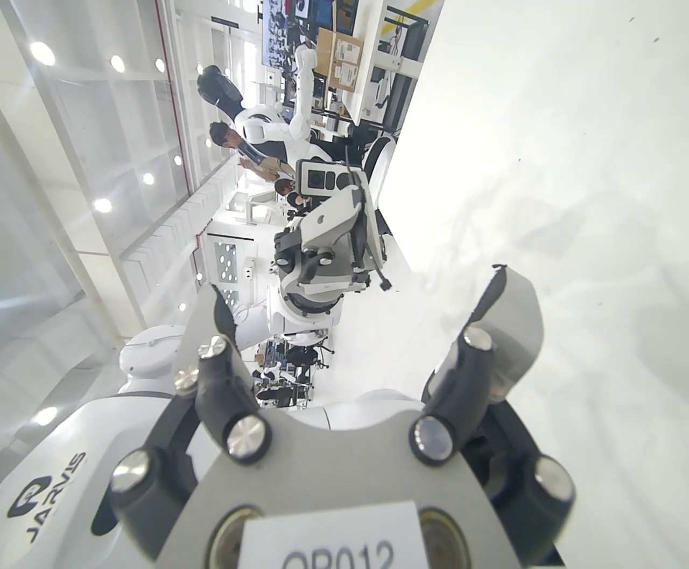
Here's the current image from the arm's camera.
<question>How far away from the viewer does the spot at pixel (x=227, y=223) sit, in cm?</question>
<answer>I'd say 522.2 cm.</answer>
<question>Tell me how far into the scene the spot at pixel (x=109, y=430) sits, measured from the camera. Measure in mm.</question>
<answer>The depth is 314 mm.</answer>
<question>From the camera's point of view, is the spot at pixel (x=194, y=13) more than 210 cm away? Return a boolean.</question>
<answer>True</answer>
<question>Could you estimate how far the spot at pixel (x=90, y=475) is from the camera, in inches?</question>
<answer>About 10.7 in from the camera.</answer>
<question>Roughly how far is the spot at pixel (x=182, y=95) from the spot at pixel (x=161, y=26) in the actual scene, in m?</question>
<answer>Roughly 0.895 m.</answer>
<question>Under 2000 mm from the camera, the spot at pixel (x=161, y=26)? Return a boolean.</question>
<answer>False</answer>
